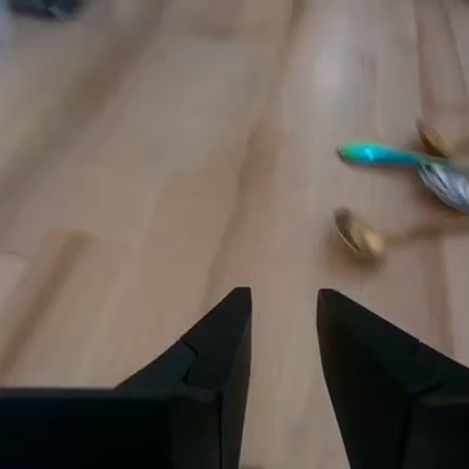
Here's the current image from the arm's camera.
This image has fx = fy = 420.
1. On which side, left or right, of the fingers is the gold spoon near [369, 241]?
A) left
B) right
B
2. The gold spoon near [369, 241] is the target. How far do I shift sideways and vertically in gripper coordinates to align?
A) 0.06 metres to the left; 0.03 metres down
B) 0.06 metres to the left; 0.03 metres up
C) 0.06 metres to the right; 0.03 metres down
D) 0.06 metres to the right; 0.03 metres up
C
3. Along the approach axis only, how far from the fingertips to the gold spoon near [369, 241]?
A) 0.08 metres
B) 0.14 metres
B
